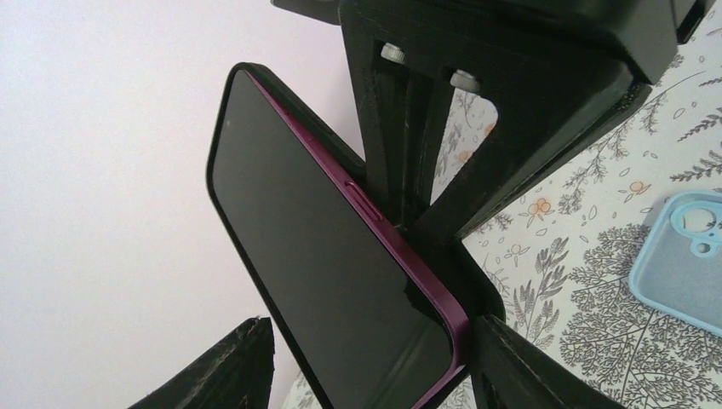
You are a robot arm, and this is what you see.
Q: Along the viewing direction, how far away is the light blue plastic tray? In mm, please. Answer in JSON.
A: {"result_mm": 217}
